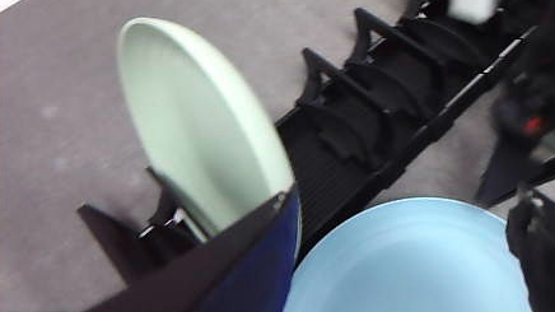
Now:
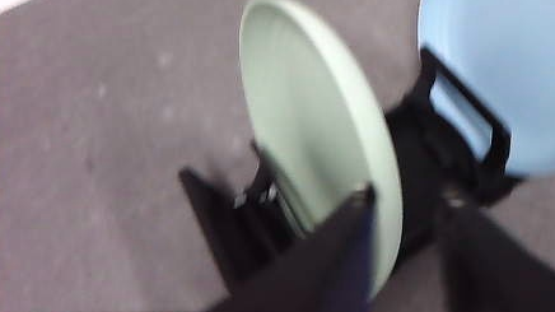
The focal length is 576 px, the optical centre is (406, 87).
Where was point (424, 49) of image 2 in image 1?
[305, 52]
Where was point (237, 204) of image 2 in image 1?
[143, 233]
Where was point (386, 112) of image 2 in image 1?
[276, 119]
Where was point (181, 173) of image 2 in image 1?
[79, 210]
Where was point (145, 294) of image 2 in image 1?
out of view
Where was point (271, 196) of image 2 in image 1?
[177, 219]
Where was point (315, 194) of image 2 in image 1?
[220, 208]
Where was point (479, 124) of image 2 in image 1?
[365, 113]
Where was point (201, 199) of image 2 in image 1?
[107, 234]
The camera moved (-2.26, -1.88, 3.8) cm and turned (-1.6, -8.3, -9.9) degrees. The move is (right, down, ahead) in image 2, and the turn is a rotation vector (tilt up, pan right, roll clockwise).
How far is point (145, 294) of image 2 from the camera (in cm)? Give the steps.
Same point in image 1: out of view, so can't triangulate
Depth ~ 43.4 cm
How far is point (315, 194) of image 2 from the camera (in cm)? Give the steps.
Same point in image 1: (220, 208)
Lens distortion: small
Corrected for the turn = (220, 208) rotated by (1.6, 8.3, 9.9) degrees = (293, 162)
Shift in y = 162 - 194 = -32 px
Pixels from centre = 162 - 87 = 75 px
Depth = (focal length * move down - pixels from centre * move ahead) / shift = (576 * (-1.88) - 75 * 3.8) / (-32) = (-1082.88 - 285) / (-32) = -1367.88 / (-32) = 42.7 cm
